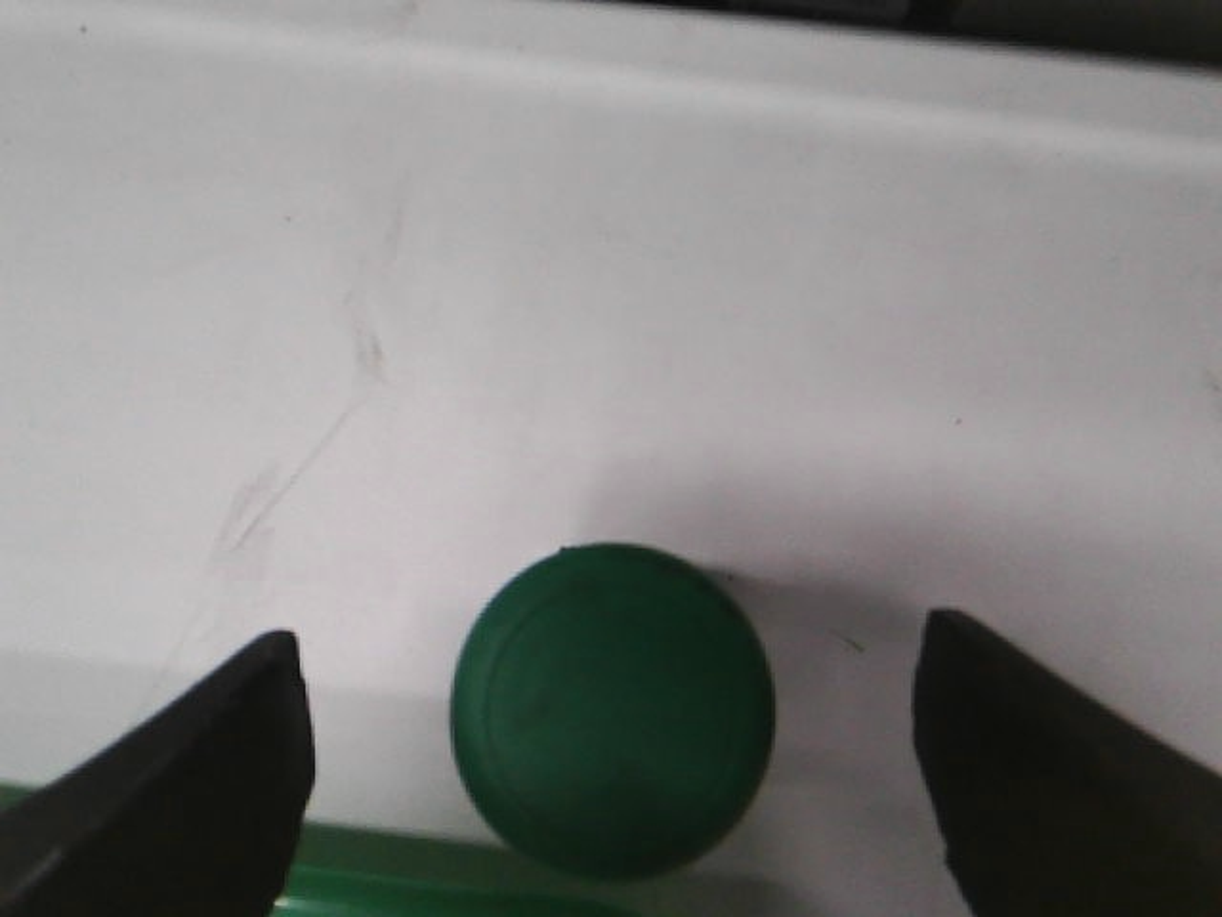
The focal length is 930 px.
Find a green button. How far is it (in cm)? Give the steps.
Position in the image: (613, 698)
Endpoints: (612, 545), (612, 877)
Apparent size = 877 − 545 = 332 px
True size ≈ 3.5 cm
Distance from the camera = focal length × true size / apparent size = 930 × 3.5 / 332 = 9.8 cm
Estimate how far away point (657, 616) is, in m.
0.105
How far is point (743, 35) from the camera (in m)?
0.200
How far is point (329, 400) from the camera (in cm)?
18.6
